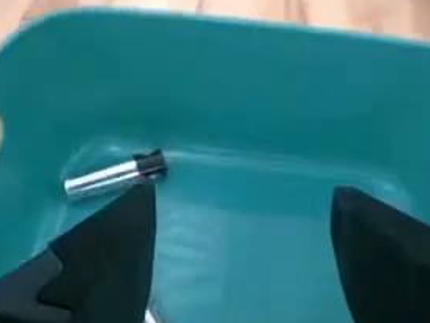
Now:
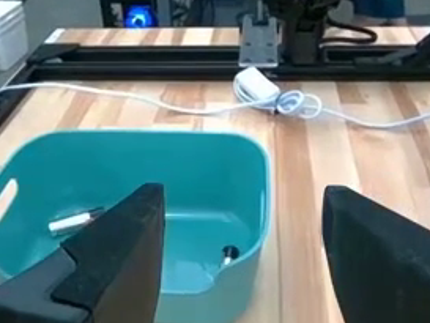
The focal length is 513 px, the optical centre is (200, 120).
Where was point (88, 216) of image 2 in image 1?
[133, 167]
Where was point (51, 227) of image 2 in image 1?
[67, 187]
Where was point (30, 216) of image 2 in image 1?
[30, 168]
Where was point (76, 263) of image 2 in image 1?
on the gripper
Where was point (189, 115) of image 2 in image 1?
out of view
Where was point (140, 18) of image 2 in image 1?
out of view
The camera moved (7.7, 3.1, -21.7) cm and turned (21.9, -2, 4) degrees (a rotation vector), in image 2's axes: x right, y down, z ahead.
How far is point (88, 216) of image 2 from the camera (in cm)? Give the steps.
Same point in image 1: (133, 167)
Lens distortion: small
Without the rotation = (133, 167) rotated by (-21.9, 2, -4) degrees = (156, 387)
Parallax in y = 387 − 216 = 171 px
Pixels from centre = 387 − 120 = 267 px
Depth = (focal length × move down − pixels from centre × move ahead) ÷ parallax = (513 × 3.1 − 267 × (-21.7)) ÷ 171 = (1590.3 − (-5793.9)) ÷ 171 = 7384.2 ÷ 171 = 43.2 cm
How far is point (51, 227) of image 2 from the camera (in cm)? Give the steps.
Same point in image 1: (67, 187)
Lens distortion: small
Without the rotation = (67, 187) rotated by (-21.9, 2, -4) degrees = (82, 417)
Parallax in y = 417 − 227 = 190 px
Pixels from centre = 417 − 120 = 297 px
Depth = (focal length × move down − pixels from centre × move ahead) ÷ parallax = (513 × 3.1 − 297 × (-21.7)) ÷ 190 = (1590.3 − (-6444.9)) ÷ 190 = 8035.2 ÷ 190 = 42.3 cm
